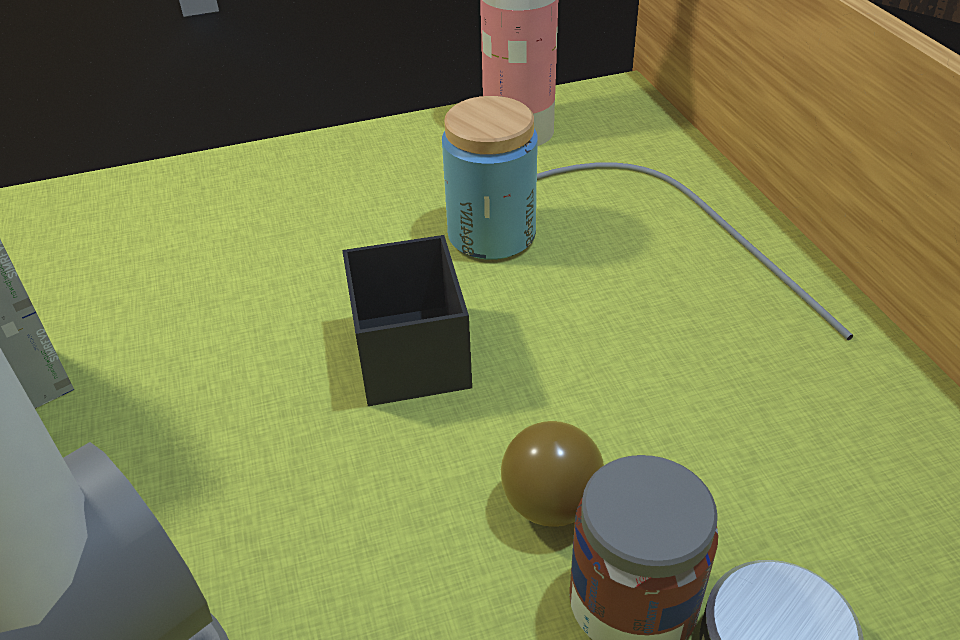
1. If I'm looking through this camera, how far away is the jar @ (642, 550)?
45.1cm.
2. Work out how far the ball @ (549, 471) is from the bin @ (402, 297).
24.1cm.
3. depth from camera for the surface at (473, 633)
52.6cm.
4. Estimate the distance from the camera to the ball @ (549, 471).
53.8cm.
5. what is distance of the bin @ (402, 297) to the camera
72.4cm.
